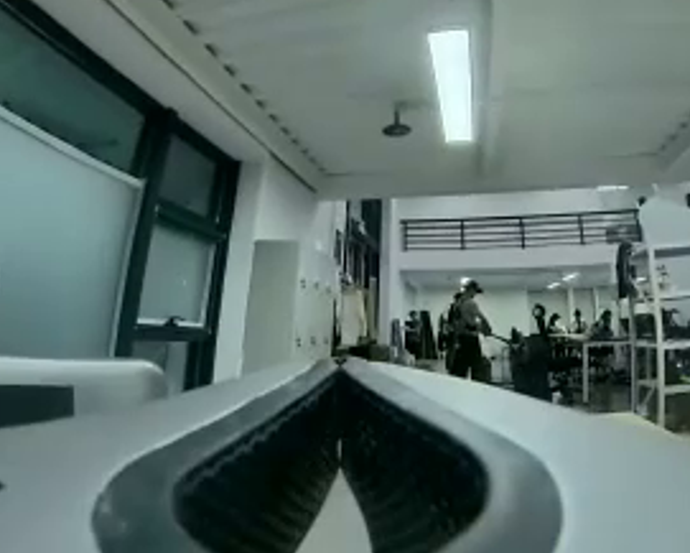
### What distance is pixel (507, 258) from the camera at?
5.8 m

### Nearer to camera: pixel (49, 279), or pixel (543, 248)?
pixel (49, 279)

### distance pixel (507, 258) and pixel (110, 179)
5.5 m

